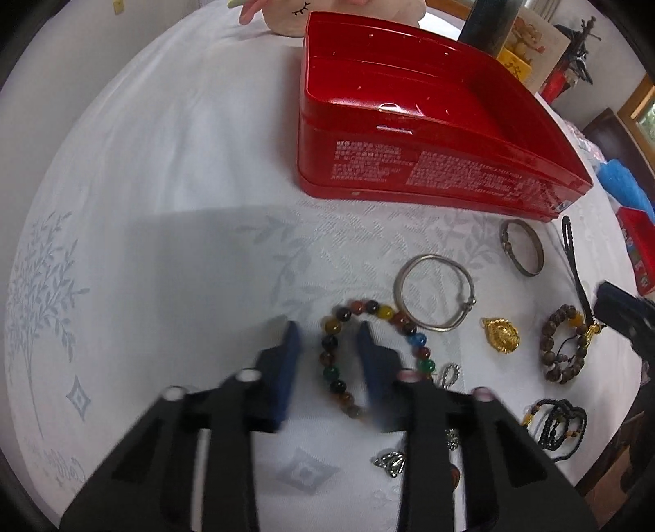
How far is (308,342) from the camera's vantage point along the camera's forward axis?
12.3 centimetres

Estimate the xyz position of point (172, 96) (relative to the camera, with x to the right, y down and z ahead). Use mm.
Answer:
(-169, -188, 185)

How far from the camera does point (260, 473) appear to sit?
0.096 m

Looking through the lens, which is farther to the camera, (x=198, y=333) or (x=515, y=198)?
(x=515, y=198)

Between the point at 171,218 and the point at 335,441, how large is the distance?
163 millimetres

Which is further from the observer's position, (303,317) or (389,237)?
(389,237)

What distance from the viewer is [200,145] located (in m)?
0.160

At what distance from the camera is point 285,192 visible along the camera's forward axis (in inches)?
5.92

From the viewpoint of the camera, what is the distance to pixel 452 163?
119mm

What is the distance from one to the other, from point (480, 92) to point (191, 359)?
0.425 meters

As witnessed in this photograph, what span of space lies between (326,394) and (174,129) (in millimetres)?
236

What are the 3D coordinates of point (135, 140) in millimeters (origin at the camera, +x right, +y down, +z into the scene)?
(-182, -122, 161)

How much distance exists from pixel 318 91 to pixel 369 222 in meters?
0.152

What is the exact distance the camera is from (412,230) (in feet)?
0.493

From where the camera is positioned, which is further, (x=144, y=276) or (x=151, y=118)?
(x=151, y=118)

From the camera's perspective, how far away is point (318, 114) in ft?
0.308

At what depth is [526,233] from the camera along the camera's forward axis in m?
0.165
